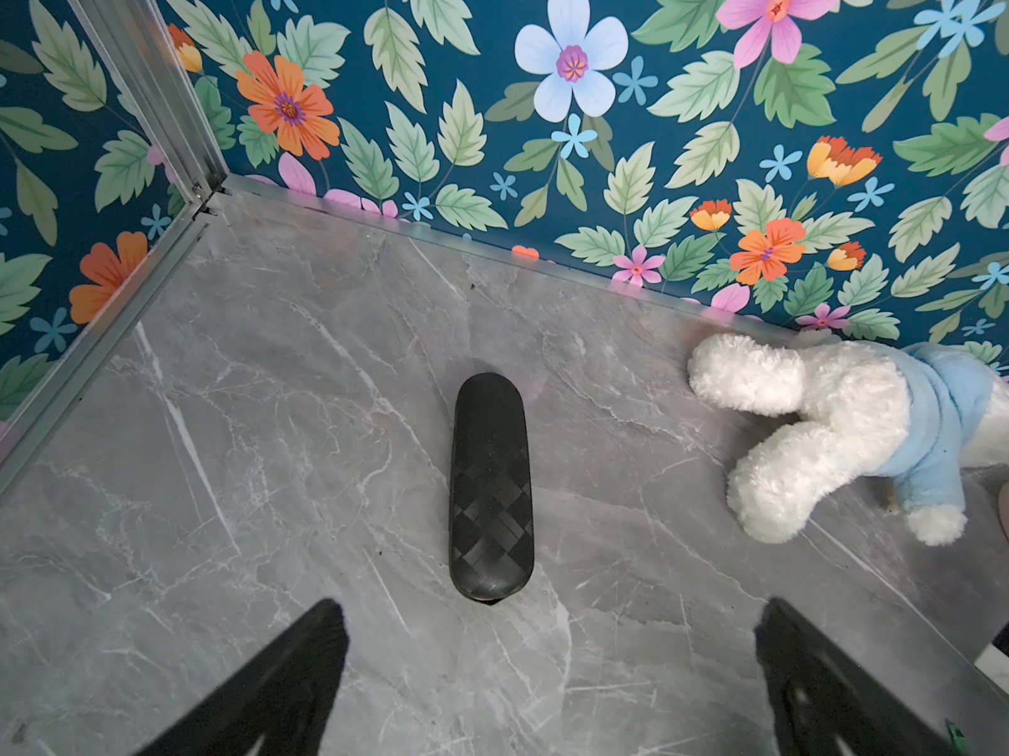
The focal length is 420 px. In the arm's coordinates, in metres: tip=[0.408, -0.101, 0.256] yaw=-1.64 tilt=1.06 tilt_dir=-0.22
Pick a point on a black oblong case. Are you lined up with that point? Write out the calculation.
Black oblong case: at (488, 486)
Going straight down, the gripper lands at: (472, 656)
Gap right in the picture ≈ -0.003 m
Gap up in the picture ≈ 0.099 m
Picture right, in the arm's axes = (cos(yaw), sin(yaw)) = (cos(-1.64), sin(-1.64)) = (-0.069, -0.998)
Picture up, in the arm's axes = (-sin(yaw), cos(yaw)) = (0.998, -0.069)
Move = gap right · picture right + gap up · picture up = -0.003 · (-0.069, -0.998) + 0.099 · (0.998, -0.069) = (0.099, -0.004) m
Goal = tip + move = (0.408, -0.101) + (0.099, -0.004) = (0.507, -0.105) m
Distance to move = √(0.099² + (-0.004)²) = 0.099 m
Lined up (within 0.02 m)? 0.099 ≥ 0.02, so no
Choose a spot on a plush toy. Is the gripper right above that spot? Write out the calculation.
Plush toy: at (913, 413)
Going straight down, the gripper lands at: (472, 656)
Gap right in the picture ≈ 0.338 m
Gap up in the picture ≈ 0.159 m
Picture right, in the arm's axes = (cos(yaw), sin(yaw)) = (cos(-1.64), sin(-1.64)) = (-0.069, -0.998)
Picture up, in the arm's axes = (-sin(yaw), cos(yaw)) = (0.998, -0.069)
Move = gap right · picture right + gap up · picture up = 0.338 · (-0.069, -0.998) + 0.159 · (0.998, -0.069) = (0.135, -0.348) m
Goal = tip + move = (0.408, -0.101) + (0.135, -0.348) = (0.543, -0.449) m
Distance to move = √(0.135² + (-0.348)²) = 0.373 m
Lined up (within 0.02 m)? 0.373 ≥ 0.02, so no
